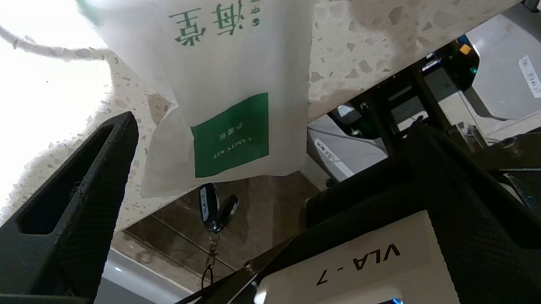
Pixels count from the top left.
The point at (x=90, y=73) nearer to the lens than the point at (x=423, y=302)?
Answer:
Yes
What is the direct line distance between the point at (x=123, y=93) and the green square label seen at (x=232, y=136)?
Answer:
Around 4.6 centimeters
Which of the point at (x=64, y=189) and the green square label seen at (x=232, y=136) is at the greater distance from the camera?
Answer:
The green square label seen at (x=232, y=136)
